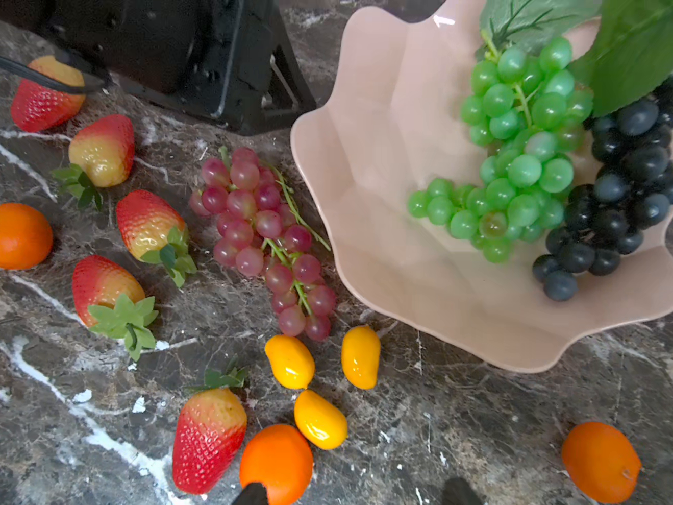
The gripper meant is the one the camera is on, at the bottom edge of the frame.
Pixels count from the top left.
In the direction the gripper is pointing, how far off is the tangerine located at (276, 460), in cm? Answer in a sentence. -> The tangerine located at (276, 460) lies ahead of the gripper tips, along the gripper axis, by 7.8 cm.
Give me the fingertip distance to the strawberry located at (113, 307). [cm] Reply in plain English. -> Straight-line range from the fingertips to the strawberry located at (113, 307): 20.2 cm.
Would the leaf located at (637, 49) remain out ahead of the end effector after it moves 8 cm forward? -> yes
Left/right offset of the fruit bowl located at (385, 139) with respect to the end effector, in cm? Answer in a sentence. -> The lateral move that lines the hand up with the fruit bowl located at (385, 139) is 2.5 cm to the right.
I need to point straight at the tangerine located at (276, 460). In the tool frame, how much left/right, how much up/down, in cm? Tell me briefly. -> It's 4.4 cm to the left and 7.8 cm down.
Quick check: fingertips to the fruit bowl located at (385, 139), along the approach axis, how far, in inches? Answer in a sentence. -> The fruit bowl located at (385, 139) lies ahead of the gripper tips, along the gripper axis, by 8.7 in.
